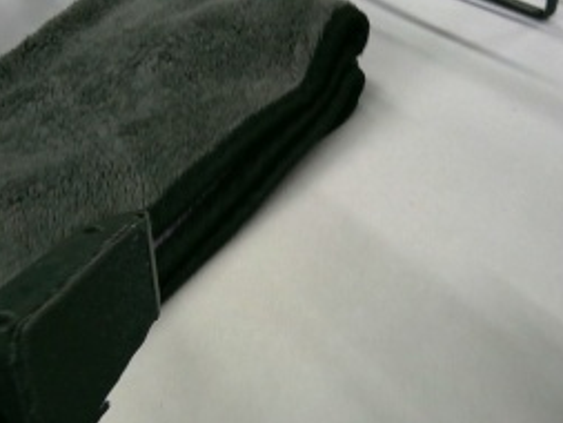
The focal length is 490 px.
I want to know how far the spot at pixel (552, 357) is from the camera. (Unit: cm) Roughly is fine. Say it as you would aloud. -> twelve centimetres
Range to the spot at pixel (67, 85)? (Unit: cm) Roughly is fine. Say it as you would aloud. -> twenty-one centimetres
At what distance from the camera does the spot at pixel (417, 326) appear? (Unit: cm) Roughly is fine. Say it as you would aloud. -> thirteen centimetres
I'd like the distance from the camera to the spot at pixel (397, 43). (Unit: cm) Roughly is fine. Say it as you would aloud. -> nineteen centimetres
